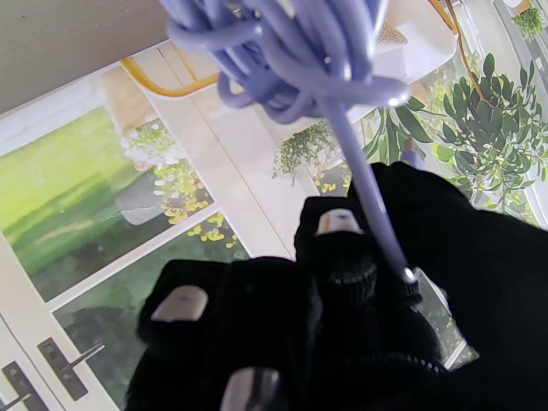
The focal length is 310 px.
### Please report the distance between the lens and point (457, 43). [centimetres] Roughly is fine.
It's about 52 cm away.

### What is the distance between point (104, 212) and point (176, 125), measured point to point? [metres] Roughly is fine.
Best guess: 0.13 m.

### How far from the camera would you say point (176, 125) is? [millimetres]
It's about 404 mm away.

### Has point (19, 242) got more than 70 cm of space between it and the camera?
No.

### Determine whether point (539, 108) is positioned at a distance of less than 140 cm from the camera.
Yes.

